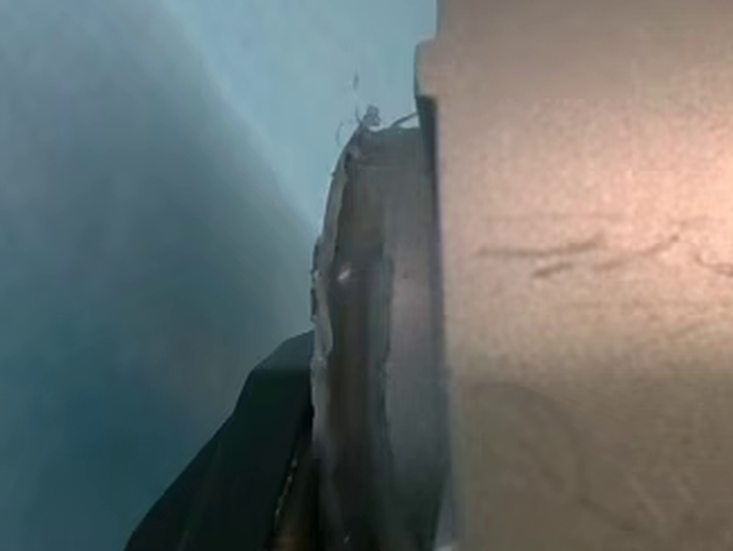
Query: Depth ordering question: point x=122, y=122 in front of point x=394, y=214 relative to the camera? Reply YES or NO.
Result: NO
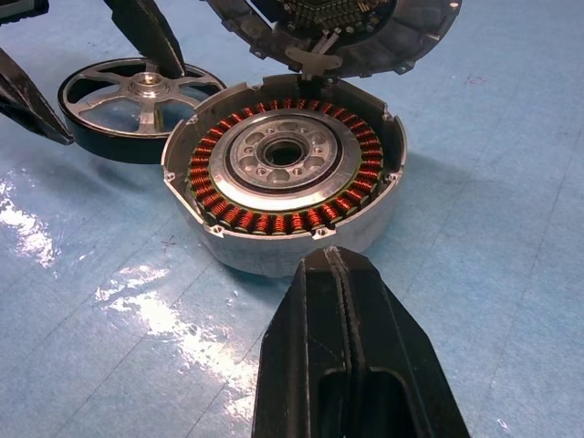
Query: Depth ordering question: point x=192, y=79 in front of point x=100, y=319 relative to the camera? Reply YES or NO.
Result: NO
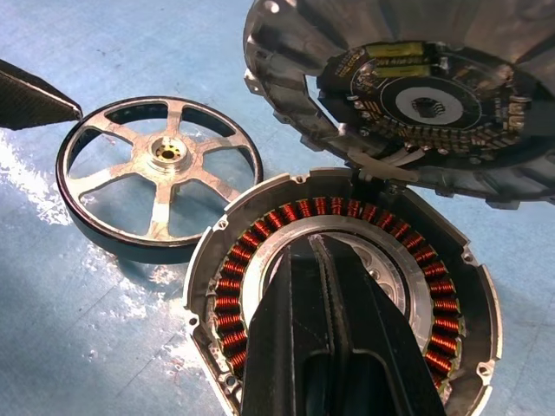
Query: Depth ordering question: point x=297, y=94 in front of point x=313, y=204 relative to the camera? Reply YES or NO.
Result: YES
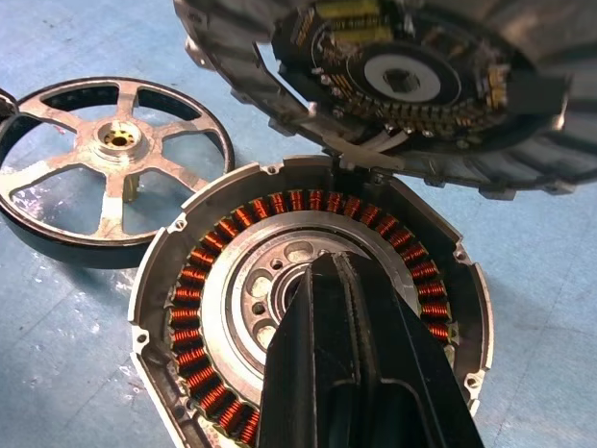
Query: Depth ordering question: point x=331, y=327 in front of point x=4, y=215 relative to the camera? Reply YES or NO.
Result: YES
